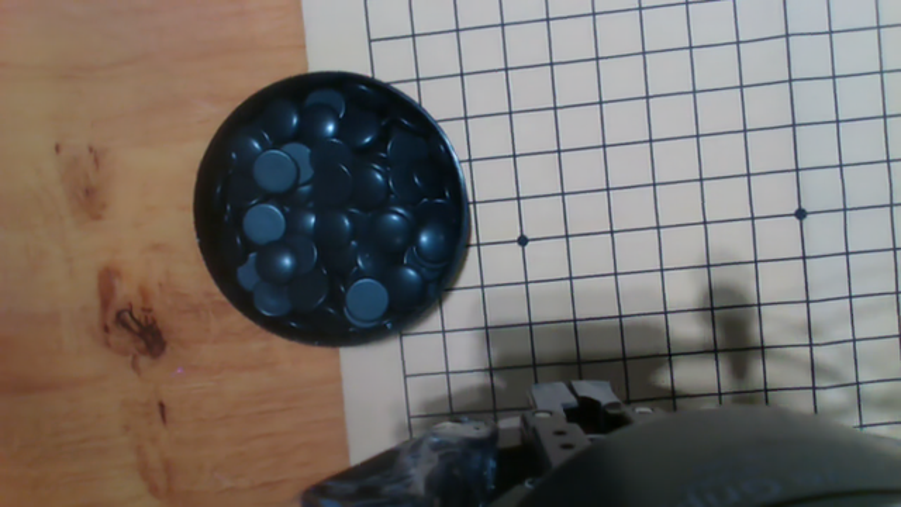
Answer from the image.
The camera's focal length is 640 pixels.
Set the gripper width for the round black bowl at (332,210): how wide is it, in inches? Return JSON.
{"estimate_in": 5.2}
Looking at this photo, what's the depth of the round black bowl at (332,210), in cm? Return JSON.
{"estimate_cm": 30.9}
